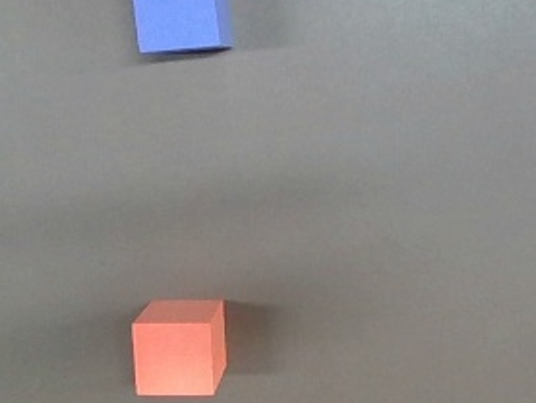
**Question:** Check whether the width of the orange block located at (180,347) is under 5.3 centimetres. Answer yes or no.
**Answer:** no

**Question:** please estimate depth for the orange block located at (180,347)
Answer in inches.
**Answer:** 22.9 inches from the camera.

